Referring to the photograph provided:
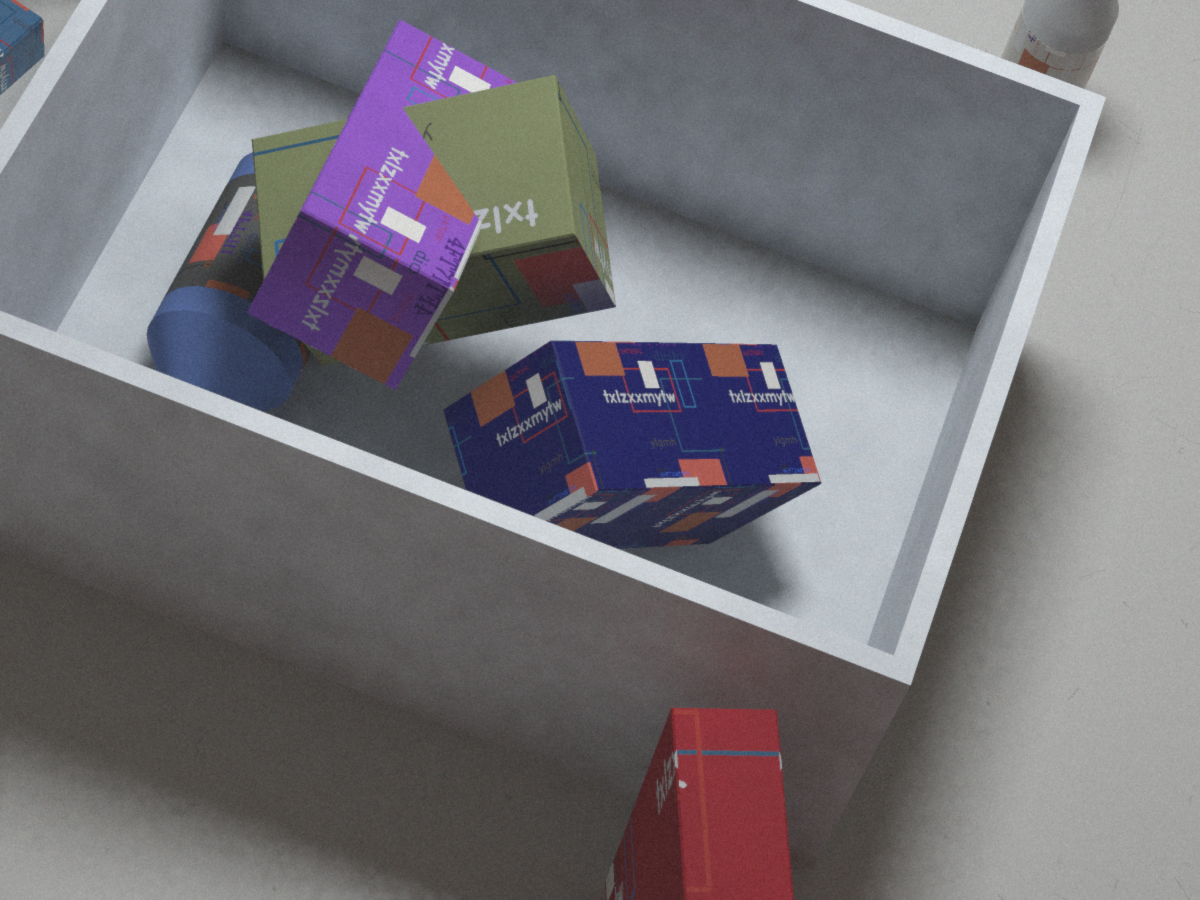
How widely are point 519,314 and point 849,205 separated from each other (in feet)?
0.635

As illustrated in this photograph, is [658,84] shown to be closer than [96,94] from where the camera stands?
No

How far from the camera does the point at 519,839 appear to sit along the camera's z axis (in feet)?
3.771

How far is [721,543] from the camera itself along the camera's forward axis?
1233 millimetres

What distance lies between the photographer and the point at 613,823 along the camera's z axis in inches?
45.64

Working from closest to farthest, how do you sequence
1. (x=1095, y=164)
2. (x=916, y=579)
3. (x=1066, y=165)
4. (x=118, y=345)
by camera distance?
(x=916, y=579) < (x=1066, y=165) < (x=118, y=345) < (x=1095, y=164)

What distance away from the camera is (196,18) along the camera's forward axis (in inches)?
50.13

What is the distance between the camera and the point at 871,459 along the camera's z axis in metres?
1.268

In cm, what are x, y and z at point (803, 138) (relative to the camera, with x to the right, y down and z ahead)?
(9.1, -13.9, 125.1)

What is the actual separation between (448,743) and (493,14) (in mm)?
329

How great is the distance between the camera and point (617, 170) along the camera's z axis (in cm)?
131.4

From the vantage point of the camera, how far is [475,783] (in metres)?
1.160

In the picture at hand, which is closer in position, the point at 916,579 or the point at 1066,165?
the point at 916,579

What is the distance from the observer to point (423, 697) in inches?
45.59

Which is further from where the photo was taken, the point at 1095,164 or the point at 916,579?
the point at 1095,164

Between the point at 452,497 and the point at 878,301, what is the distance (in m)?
0.349

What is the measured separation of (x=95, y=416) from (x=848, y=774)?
32.0 centimetres

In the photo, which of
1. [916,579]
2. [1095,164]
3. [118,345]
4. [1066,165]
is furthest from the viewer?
[1095,164]

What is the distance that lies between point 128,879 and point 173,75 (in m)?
0.374

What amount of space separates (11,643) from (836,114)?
420mm

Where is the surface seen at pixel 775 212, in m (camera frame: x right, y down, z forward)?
(0.081, -0.110, 1.299)

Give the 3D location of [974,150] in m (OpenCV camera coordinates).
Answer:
(0.162, -0.130, 1.219)

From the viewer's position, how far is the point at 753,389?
3.869 ft
